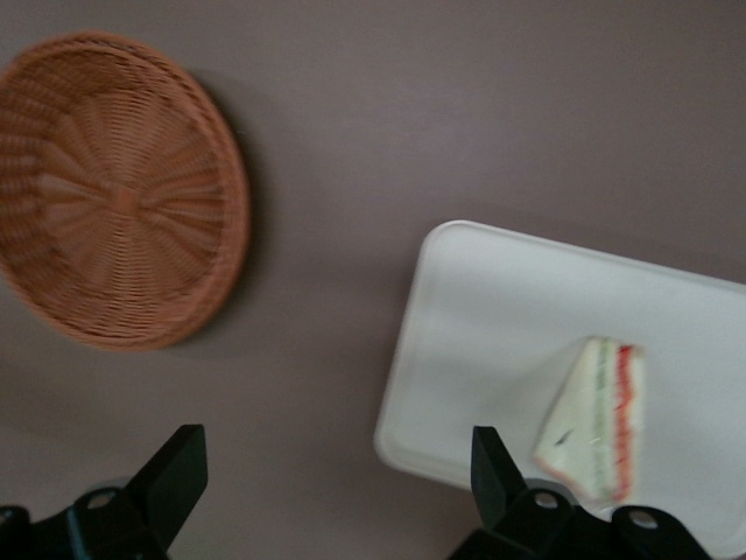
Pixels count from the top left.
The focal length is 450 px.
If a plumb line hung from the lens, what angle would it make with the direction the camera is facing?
About 14 deg.

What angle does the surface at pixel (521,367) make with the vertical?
About 90 deg.

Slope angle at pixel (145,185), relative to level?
About 2 deg.

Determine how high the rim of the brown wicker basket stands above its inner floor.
About 4.4 centimeters.

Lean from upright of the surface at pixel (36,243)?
About 44 deg.

